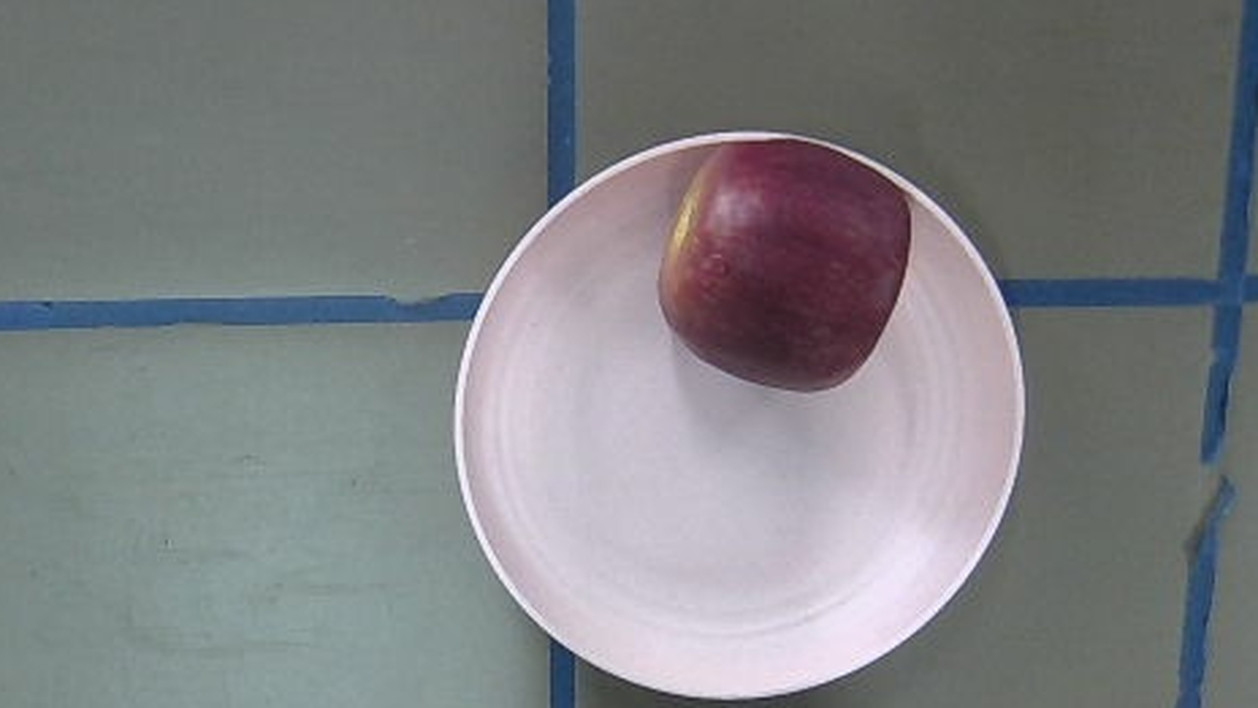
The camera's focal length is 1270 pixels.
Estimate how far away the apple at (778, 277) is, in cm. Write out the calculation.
Physical span: about 7.4 cm
Endpoints: (743, 378), (825, 148)
Apparent span = sqrt((825 - 743)^2 + (378 - 148)^2) = 244 px
Distance = focal length * physical span / apparent span = 1270 * 7.4 / 244 = 38.5 cm
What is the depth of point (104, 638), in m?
0.49
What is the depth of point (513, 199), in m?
0.46
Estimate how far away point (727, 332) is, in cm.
39.5
